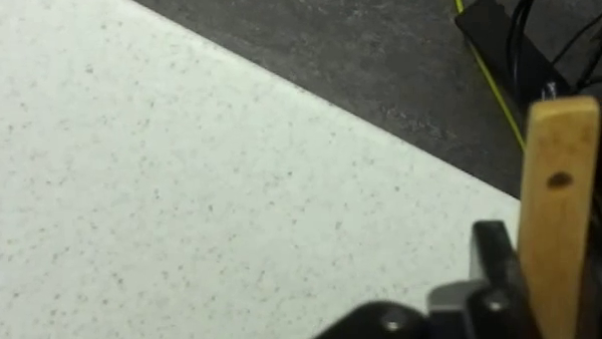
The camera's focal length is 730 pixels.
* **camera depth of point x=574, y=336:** 5.7 in
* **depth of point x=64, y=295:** 12.8 in
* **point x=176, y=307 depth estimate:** 12.5 in
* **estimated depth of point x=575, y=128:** 5.2 in
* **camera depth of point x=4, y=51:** 13.6 in
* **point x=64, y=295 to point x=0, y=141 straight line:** 2.9 in
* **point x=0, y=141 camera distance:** 13.4 in
